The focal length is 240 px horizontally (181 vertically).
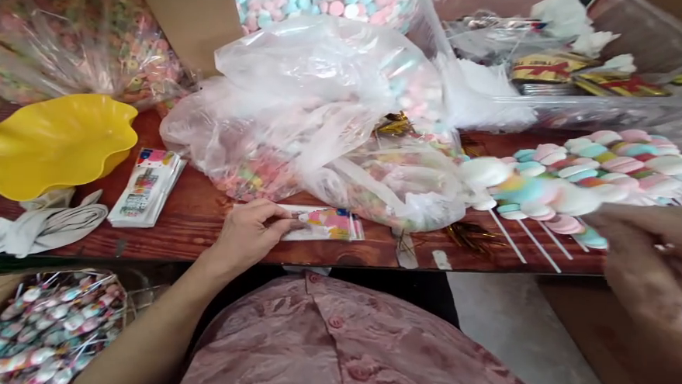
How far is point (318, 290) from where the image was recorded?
0.356m

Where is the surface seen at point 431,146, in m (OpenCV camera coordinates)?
(0.127, -0.092, 0.406)

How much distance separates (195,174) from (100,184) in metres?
0.168

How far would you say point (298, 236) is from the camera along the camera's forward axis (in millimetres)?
358

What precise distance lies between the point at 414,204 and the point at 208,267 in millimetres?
254

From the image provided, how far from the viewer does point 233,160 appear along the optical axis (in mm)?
330

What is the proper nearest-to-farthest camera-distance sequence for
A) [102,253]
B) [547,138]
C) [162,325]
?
1. [162,325]
2. [102,253]
3. [547,138]

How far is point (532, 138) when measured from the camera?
53.5cm

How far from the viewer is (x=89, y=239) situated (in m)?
0.296

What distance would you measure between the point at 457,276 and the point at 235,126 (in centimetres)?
98.3

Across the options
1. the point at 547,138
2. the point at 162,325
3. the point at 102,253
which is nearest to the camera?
the point at 162,325

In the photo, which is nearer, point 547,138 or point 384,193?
point 384,193

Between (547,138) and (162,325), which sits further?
(547,138)

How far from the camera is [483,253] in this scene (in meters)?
0.408

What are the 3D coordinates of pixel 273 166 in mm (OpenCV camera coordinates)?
(-105, -52, 369)

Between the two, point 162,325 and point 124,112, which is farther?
point 124,112

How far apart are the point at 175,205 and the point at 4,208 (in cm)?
29.6

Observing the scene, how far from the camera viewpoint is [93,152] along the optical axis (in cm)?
33.7

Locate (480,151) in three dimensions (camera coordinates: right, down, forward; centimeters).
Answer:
(22.2, -9.6, 48.4)

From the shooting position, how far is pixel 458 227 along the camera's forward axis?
0.401 m

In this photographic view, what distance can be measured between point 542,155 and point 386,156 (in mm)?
216

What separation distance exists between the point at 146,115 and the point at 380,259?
0.531 metres

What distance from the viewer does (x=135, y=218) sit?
0.285 meters
